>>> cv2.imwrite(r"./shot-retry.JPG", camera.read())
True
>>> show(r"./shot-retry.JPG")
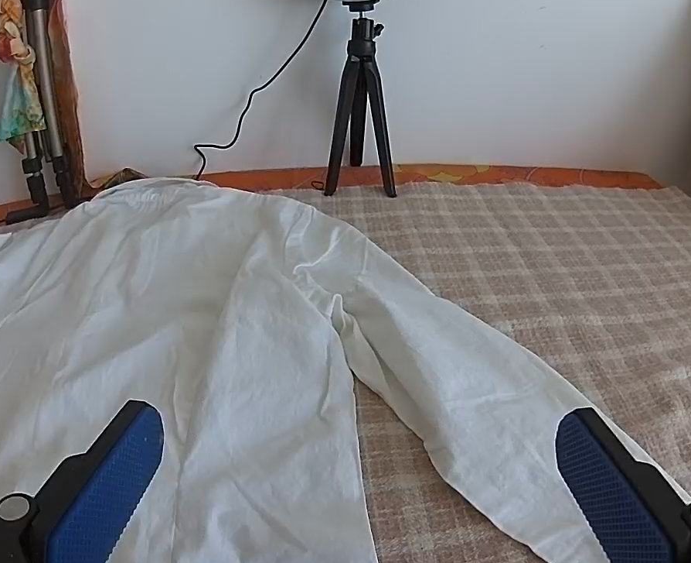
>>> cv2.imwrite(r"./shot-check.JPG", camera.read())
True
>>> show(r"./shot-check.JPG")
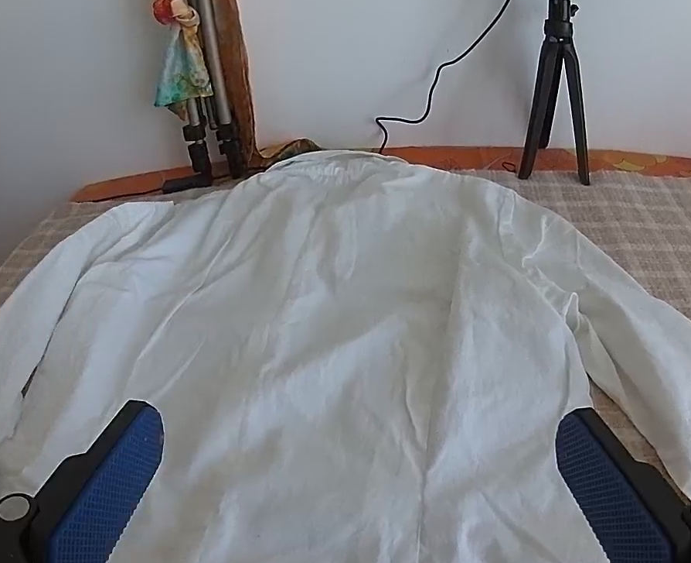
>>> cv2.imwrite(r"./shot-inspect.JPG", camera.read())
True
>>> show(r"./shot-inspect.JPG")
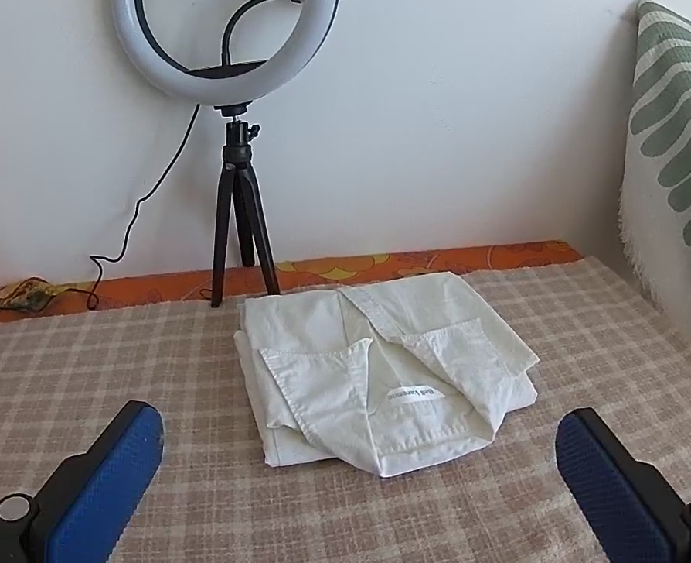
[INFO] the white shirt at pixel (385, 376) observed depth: 39.2 cm
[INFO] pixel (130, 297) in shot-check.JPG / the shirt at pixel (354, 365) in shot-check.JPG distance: 20.4 cm
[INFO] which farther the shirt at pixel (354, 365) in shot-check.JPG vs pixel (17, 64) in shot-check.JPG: pixel (17, 64) in shot-check.JPG
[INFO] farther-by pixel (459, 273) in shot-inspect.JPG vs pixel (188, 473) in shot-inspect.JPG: 29.0 cm
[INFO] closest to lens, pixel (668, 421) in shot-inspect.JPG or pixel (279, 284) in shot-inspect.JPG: pixel (668, 421) in shot-inspect.JPG
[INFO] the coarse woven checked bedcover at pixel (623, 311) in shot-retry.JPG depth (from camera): 37.3 cm
